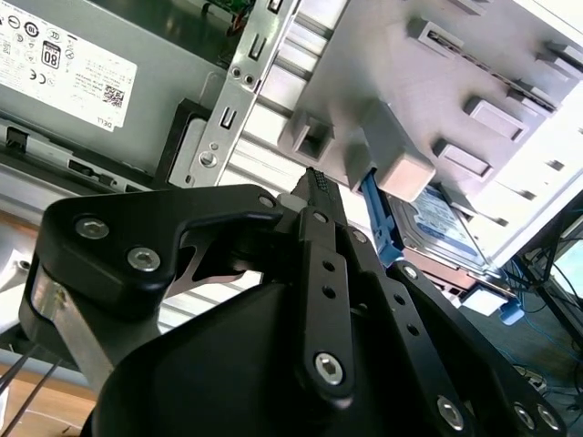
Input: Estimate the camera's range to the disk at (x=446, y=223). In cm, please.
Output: 30.7 cm
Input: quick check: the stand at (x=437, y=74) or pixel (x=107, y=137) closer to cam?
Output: Pixel (x=107, y=137)
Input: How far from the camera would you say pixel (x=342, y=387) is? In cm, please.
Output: 6.2 cm
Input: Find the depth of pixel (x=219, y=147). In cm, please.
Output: 19.3 cm
